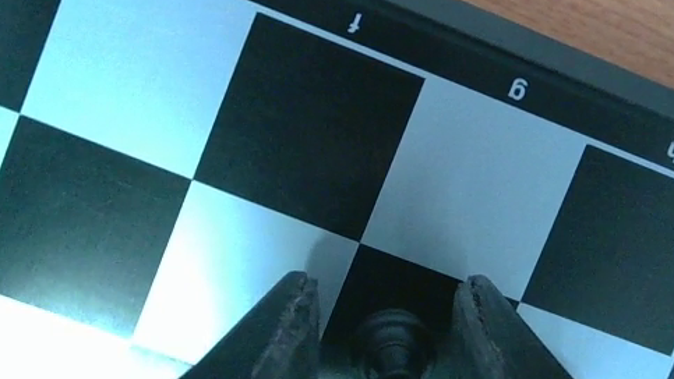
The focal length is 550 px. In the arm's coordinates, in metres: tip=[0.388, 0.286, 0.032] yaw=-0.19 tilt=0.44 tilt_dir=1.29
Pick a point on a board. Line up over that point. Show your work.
Board: at (184, 119)
Spot straight below the gripper: (392, 289)
Offset right in the image: about -0.036 m
Offset up in the image: about 0.032 m
Image right, in the arm's axes = (cos(yaw), sin(yaw)) = (cos(-0.19), sin(-0.19)) = (0.982, -0.189)
Image up, in the arm's axes = (-sin(yaw), cos(yaw)) = (0.189, 0.982)
Move = offset right * image right + offset up * image up = -0.036 * (0.982, -0.189) + 0.032 * (0.189, 0.982) = (-0.029, 0.038) m
Target = tip + move = (0.388, 0.286) + (-0.029, 0.038) = (0.359, 0.324) m
Length of the move = sqrt((-0.029)^2 + 0.038^2) = 0.048 m
Lined up already (within 0.02 m)? 0.048 >= 0.02, so no
